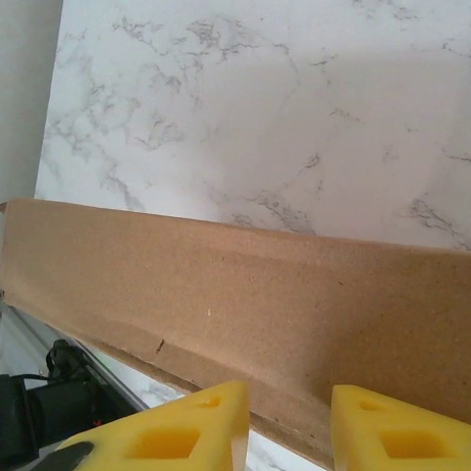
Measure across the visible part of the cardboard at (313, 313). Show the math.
True span ≈ 5.5 cm
Opposite edges: (297, 451), (322, 238)
Apparent span = √((322 - 297)² + (451 - 238)²) = 214 px
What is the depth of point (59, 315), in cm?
18.0
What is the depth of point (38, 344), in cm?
56.2
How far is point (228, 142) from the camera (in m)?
0.344
